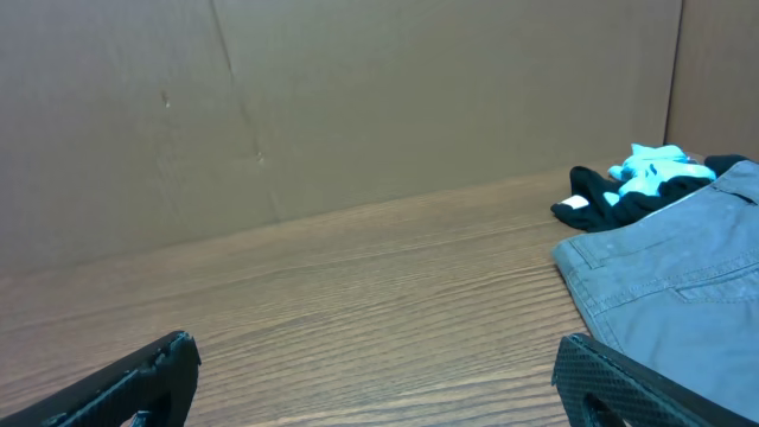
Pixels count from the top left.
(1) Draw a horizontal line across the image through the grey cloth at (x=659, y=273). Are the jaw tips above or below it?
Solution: Below.
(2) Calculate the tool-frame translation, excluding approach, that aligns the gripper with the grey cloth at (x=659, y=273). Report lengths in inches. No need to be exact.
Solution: 9 in to the right and 4 in down.
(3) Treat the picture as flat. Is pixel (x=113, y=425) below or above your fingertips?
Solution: Below.
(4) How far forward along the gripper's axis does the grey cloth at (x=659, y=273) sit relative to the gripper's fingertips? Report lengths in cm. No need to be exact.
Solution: 20 cm.
